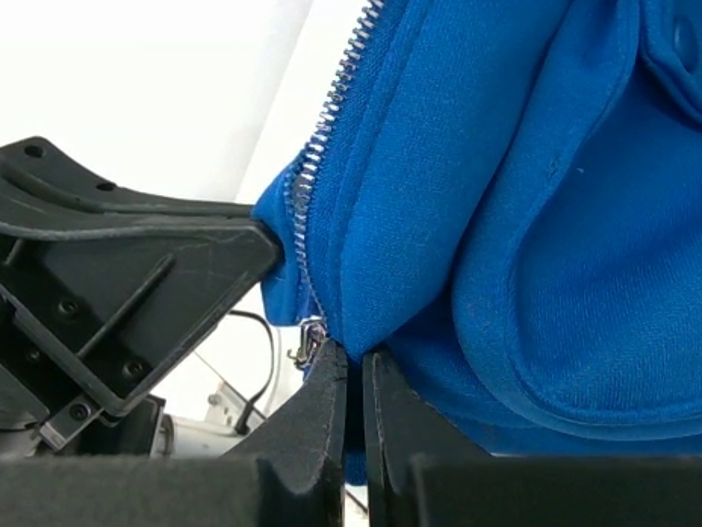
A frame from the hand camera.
Relative to the camera, the spot at column 536, row 341 sits at a depth of 152 mm.
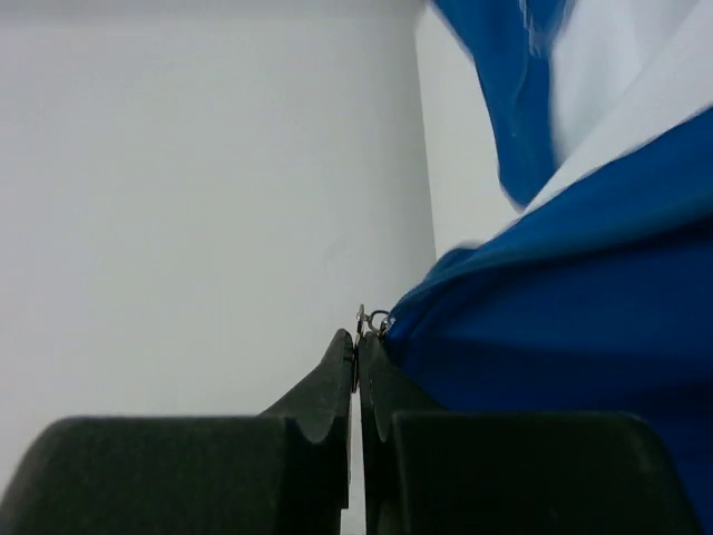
Relative to the camera, the spot at column 384, row 305 sits at a depth of 795 mm.
